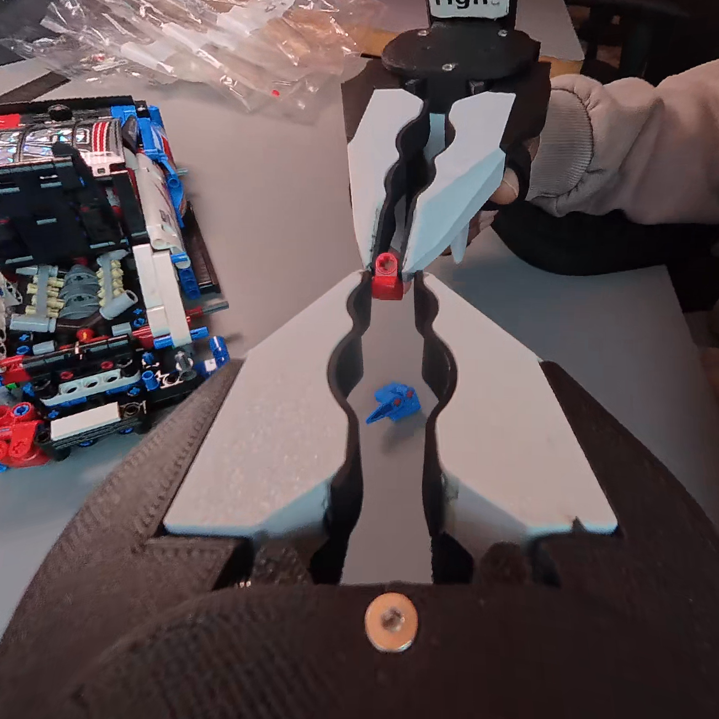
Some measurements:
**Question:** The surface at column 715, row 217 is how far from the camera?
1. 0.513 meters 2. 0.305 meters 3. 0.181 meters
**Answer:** 2

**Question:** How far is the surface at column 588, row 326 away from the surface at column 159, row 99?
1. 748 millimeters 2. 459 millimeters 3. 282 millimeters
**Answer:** 2

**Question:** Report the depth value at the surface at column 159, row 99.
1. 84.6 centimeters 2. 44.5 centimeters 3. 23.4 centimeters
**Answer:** 2

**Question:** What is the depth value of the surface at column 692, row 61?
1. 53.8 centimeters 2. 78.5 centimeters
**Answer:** 2

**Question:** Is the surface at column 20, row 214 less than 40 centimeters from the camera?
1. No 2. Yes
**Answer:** 2

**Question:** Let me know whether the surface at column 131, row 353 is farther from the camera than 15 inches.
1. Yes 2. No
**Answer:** 2

